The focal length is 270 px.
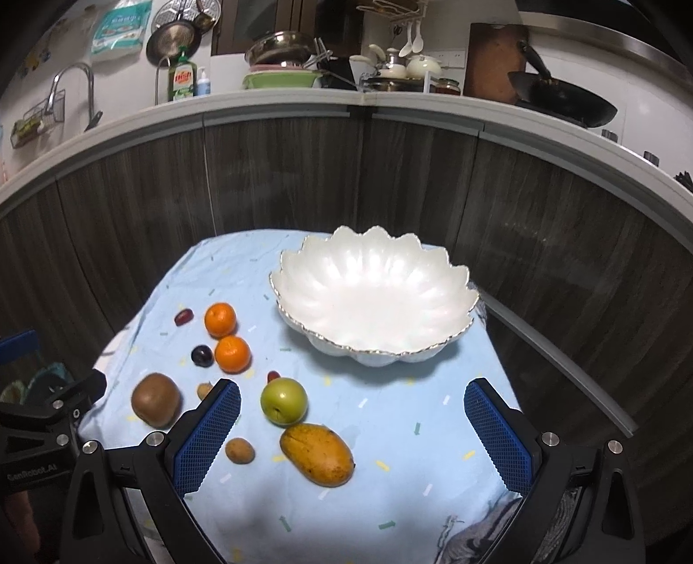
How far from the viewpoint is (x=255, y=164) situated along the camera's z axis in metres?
0.620

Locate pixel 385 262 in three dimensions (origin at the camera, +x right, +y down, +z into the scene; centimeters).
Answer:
(6.8, -3.4, 47.8)

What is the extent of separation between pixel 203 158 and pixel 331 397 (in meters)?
0.589

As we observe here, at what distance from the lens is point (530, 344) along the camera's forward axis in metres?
0.457

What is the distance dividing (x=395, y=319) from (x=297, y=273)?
0.537 ft

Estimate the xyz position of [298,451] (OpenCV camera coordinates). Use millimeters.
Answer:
(-44, 148, 203)

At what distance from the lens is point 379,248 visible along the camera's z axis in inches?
18.95

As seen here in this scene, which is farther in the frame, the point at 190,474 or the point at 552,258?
the point at 552,258

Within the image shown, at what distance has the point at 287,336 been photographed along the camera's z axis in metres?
0.358

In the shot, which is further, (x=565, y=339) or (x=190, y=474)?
(x=565, y=339)

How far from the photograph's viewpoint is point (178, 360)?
0.302 metres

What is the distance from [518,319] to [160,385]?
612 millimetres

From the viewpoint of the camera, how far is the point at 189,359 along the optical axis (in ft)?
1.005

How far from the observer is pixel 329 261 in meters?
0.464

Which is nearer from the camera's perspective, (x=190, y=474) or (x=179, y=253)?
(x=190, y=474)

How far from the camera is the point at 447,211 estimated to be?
0.569 metres

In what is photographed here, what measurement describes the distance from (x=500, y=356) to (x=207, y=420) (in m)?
0.617

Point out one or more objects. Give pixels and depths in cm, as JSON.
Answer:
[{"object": "white scalloped bowl", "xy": [436, 266], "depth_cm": 43.4}]
